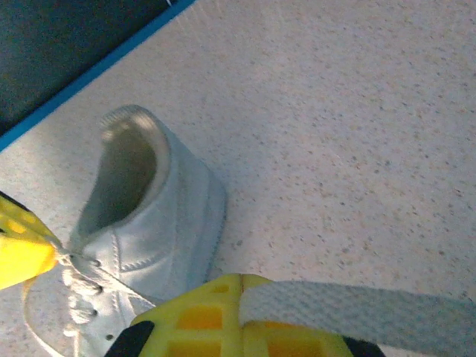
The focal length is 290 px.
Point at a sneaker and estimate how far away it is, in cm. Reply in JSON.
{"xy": [139, 249], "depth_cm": 16.5}
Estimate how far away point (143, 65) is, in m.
0.44
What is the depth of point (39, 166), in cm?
39.9
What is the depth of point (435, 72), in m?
0.27
